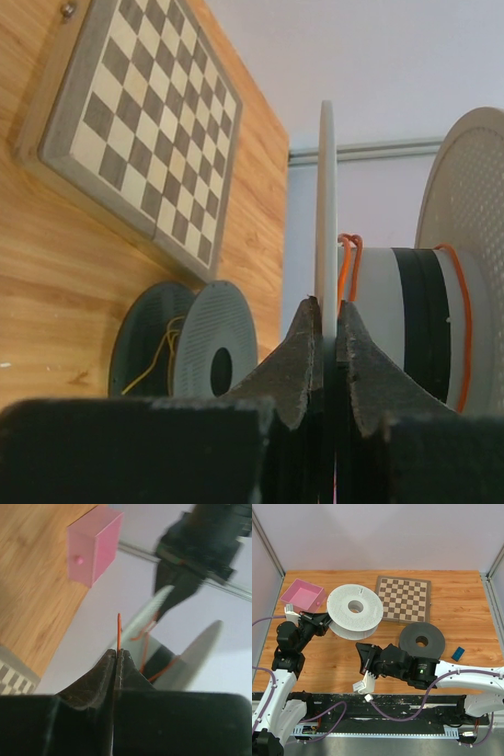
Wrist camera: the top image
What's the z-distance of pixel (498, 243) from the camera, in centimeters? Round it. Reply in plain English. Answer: Roughly 15 centimeters from the viewpoint.
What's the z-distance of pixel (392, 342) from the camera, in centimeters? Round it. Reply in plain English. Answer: Roughly 17 centimeters from the viewpoint.
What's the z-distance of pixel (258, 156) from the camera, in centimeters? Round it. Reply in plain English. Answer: Roughly 83 centimeters from the viewpoint.
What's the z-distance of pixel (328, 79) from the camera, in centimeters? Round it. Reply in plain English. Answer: Roughly 80 centimeters from the viewpoint.
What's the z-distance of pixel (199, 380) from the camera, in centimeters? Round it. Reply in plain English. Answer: Roughly 47 centimeters from the viewpoint.
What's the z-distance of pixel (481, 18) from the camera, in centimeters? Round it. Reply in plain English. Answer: Roughly 63 centimeters from the viewpoint.
